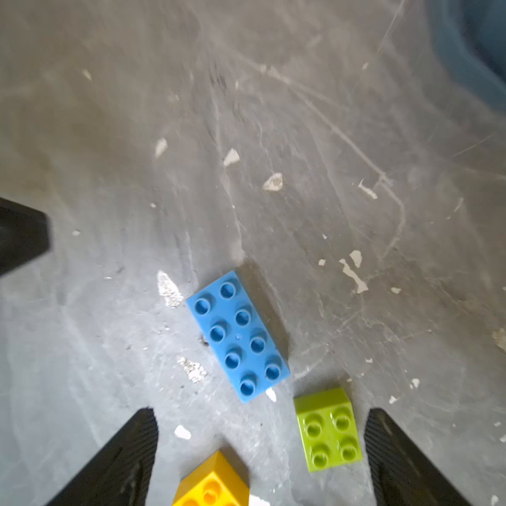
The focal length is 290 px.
Reading the image from its left edge, does the lego located at <221, 306> come later than the square lime-green brick located at <324, 412>?
A: yes
B: no
B
Name the side of the lego located at <221, 306> where the square lime-green brick located at <324, 412> isn't, left or right.
A: right
B: left
B
